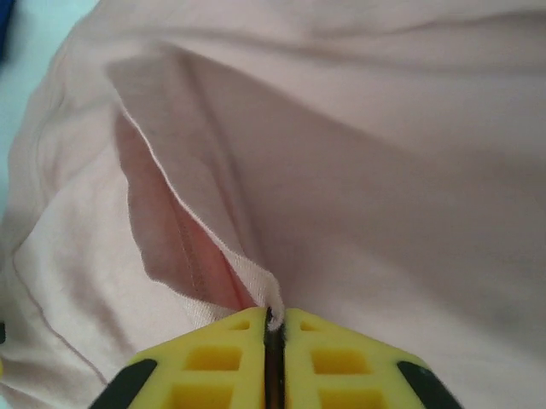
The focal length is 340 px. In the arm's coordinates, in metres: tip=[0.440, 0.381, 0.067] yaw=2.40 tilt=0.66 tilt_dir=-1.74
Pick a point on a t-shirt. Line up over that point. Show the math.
T-shirt: at (384, 170)
Spot straight below the gripper: (320, 295)
Offset right in the image ≈ 0.026 m
Offset up in the image ≈ 0.050 m
Image right, in the arm's axes = (cos(yaw), sin(yaw)) = (cos(2.40), sin(2.40)) = (-0.737, 0.675)
Image up, in the arm's axes = (-sin(yaw), cos(yaw)) = (-0.675, -0.737)
Move = offset right × image right + offset up × image up = 0.026 × (-0.737, 0.675) + 0.050 × (-0.675, -0.737) = (-0.053, -0.019) m
Goal = tip + move = (0.440, 0.381) + (-0.053, -0.019) = (0.387, 0.362) m
Length of the move = √((-0.053)² + (-0.019)²) = 0.056 m
Lined up before the move (within 0.02 m)? 0.056 ≥ 0.02, so no
